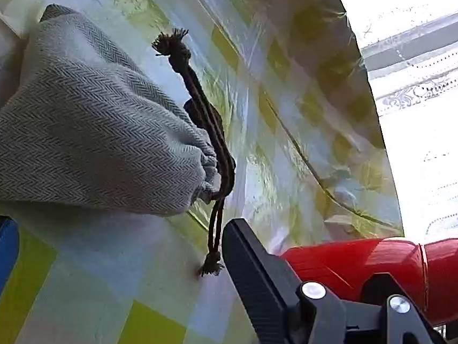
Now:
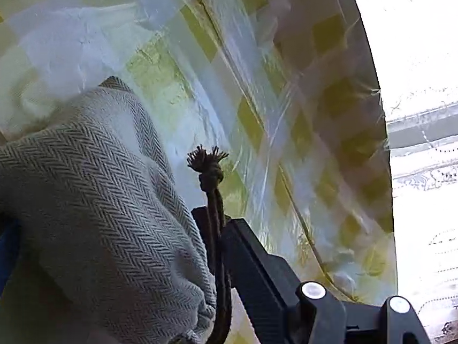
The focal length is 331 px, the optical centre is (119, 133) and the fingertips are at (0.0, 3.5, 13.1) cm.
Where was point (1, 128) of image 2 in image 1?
[23, 38]
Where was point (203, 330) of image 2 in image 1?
[213, 178]
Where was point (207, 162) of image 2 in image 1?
[172, 45]
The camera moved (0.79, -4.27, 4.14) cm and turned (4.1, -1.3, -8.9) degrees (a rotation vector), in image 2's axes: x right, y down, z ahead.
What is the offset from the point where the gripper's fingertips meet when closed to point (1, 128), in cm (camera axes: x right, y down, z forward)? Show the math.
Same point in image 1: (23, 38)
Lens distortion: too large to triangulate
Depth ≈ 12.8 cm
Right of the camera ≈ -4.8 cm
Down from the camera ≈ -0.2 cm
From the fingertips = (right, down, depth) − fingertips = (-4.8, -0.2, 12.8) − (0.0, 3.5, 13.1) = (-4.8, -3.7, -0.3) cm
Between the fingers? no
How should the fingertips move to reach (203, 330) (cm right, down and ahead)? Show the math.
Same point in image 1: (213, 178)
Lens distortion: too large to triangulate
Depth ≈ 12.0 cm
Right of the camera ≈ 3.6 cm
Down from the camera ≈ 8.5 cm
From the fingertips = (right, down, depth) − fingertips = (3.6, 8.5, 12.0) − (0.0, 3.5, 13.1) = (3.6, 5.0, -1.1) cm
Between the fingers? no
